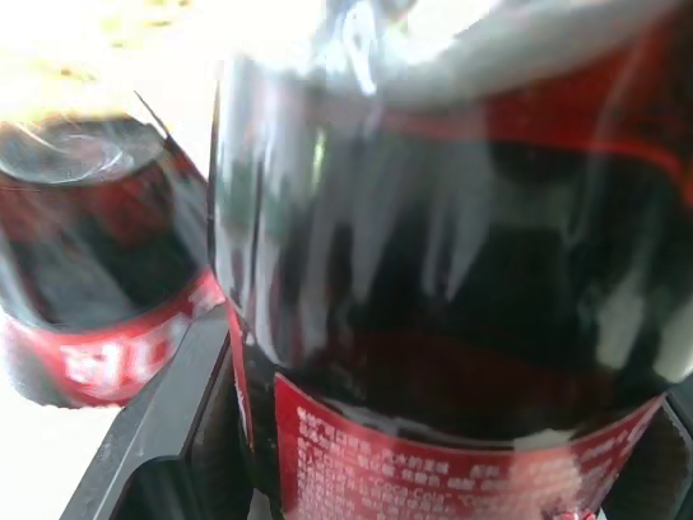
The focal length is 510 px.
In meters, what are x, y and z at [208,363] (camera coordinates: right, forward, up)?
(-0.019, 0.069, -0.014)

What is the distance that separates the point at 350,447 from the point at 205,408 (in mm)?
21

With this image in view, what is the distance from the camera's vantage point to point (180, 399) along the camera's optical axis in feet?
0.211

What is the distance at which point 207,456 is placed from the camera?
0.203 ft

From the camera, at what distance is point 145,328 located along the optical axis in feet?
0.348

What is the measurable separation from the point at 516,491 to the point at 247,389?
3.3 centimetres

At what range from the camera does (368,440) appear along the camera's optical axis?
52 mm

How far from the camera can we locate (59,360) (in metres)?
0.105

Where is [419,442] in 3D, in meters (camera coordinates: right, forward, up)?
(0.008, 0.051, -0.019)

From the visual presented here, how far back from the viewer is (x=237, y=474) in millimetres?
70

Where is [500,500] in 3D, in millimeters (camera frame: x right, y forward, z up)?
(17, 54, -26)

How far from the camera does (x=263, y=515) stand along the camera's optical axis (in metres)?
0.079

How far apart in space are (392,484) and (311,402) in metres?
0.013

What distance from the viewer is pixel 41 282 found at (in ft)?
0.324

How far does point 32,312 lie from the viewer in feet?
0.335
